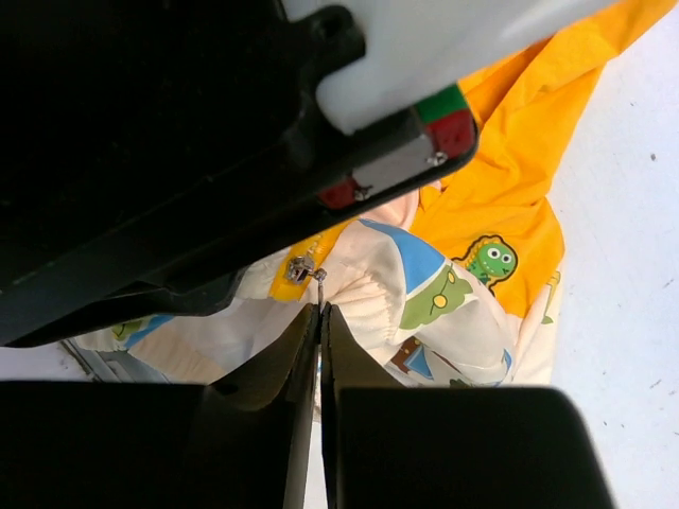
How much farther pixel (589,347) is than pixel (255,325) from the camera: 6.6cm.
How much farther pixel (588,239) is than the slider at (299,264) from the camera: 24.3cm.
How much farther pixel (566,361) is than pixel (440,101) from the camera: 35.2cm.
